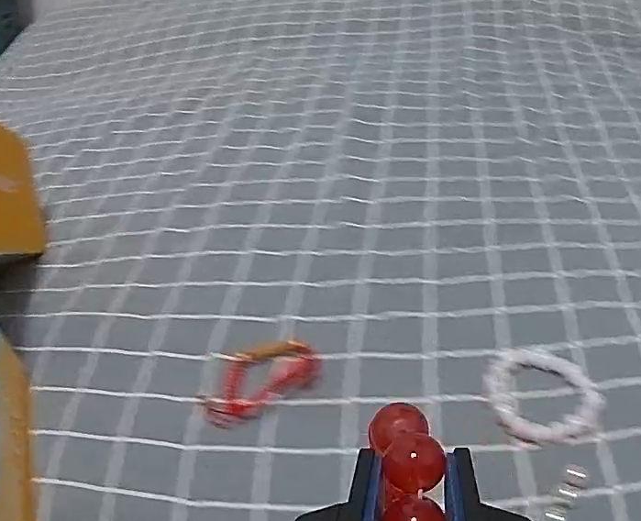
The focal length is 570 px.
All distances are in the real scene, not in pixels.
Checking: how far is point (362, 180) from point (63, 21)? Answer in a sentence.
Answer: I get 912 millimeters.
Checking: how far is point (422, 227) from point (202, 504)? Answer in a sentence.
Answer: I get 282 millimeters.
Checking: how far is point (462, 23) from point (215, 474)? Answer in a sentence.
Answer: I get 747 millimeters.
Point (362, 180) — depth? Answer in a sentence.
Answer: It's about 530 millimeters away.
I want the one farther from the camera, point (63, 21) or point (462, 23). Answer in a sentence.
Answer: The more distant is point (63, 21).
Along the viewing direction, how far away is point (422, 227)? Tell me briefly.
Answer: 463 millimeters, roughly.
